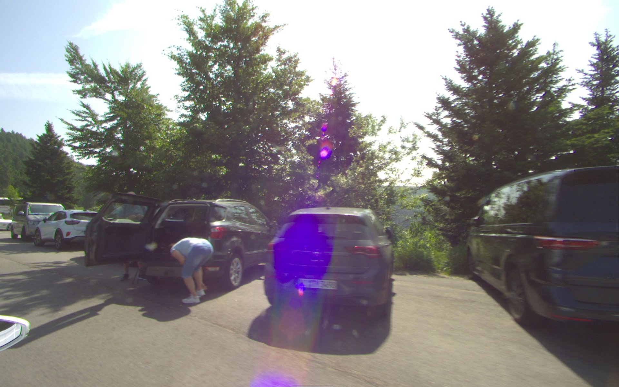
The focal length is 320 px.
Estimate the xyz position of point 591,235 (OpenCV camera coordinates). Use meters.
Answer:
(2.78, 0.34, 3.12)

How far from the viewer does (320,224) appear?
4.26 metres

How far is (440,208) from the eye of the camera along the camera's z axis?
40.0 feet

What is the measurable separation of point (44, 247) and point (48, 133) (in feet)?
112

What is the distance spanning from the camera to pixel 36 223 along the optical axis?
15771 millimetres

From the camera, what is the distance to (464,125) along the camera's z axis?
1215 centimetres

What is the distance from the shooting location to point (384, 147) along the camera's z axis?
1284 cm

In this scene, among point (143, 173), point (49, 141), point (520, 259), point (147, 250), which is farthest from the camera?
point (49, 141)

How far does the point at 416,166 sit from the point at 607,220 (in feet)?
33.4

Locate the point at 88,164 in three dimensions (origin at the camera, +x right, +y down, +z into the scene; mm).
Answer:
(-11991, -1831, 17156)

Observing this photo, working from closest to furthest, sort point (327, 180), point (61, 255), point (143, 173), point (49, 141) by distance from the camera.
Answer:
point (61, 255) < point (327, 180) < point (143, 173) < point (49, 141)

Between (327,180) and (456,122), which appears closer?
(456,122)

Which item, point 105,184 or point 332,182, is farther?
point 105,184

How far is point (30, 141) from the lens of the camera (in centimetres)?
3713

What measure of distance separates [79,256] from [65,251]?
2157 millimetres

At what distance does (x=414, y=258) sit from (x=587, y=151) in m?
5.90

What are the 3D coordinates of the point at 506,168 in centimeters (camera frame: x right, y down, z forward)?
(565, -86, 908)

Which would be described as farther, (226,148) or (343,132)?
(343,132)

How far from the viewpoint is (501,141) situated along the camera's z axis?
9.94m

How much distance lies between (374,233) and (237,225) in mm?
2759

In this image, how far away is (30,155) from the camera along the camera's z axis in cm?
3655

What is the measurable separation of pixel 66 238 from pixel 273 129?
8.73 metres

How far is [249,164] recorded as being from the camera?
39.2 ft
